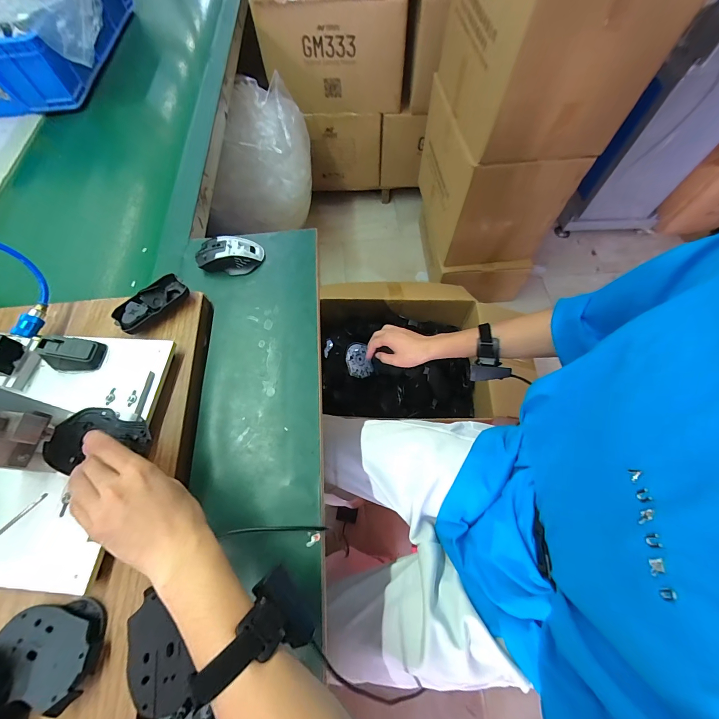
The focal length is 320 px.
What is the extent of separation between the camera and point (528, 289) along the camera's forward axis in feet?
5.291

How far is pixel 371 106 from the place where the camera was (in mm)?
1312

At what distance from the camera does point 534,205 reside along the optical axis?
3.593 feet

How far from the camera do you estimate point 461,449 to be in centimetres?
55.7

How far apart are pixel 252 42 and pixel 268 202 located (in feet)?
1.676

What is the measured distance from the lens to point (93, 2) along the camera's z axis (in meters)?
0.745

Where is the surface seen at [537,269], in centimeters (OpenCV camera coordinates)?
(87.8, -44.6, 158.5)

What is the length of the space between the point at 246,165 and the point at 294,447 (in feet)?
3.000

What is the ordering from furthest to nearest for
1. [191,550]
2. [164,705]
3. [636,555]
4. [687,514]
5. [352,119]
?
[352,119]
[164,705]
[191,550]
[636,555]
[687,514]

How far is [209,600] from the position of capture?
10.64 inches

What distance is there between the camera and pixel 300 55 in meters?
1.104

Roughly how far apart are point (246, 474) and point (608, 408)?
418mm

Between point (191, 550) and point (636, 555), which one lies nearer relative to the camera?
point (636, 555)

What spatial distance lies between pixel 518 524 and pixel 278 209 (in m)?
1.131

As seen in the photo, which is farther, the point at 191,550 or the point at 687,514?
the point at 191,550

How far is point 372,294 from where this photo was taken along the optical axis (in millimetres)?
1001

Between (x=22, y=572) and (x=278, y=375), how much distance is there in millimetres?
347

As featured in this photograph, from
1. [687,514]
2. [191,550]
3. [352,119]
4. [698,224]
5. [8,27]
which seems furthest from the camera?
[698,224]

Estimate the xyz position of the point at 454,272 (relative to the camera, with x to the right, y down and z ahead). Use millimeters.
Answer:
(382, -350, 1294)

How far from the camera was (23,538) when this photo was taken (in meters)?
0.363

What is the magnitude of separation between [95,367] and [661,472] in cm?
62.3

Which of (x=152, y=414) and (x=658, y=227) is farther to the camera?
(x=658, y=227)

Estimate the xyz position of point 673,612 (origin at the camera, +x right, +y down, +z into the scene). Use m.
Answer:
(0.192, 0.155, 0.196)
